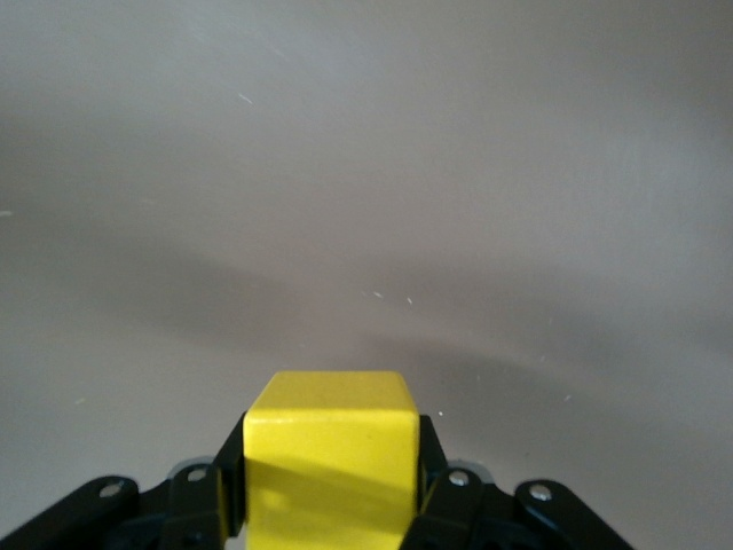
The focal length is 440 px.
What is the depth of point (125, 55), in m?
0.274
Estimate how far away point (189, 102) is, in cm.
27.9
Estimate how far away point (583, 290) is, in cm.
29.2
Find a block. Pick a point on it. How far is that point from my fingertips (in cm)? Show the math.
Where the fingertips would meet: at (340, 438), depth ≈ 16.4 cm
Block: at (332, 438), depth ≈ 12.8 cm
Forward = object depth - fingertip depth = 12.8 - 16.4 = -3.6 cm
Right of the fingertips ≈ 0.0 cm
Down from the fingertips ≈ -1.3 cm
Total distance = √(forward² + right² + down²) = √((-3.6)² + 0.0² + (-1.3)²) = 3.8 cm
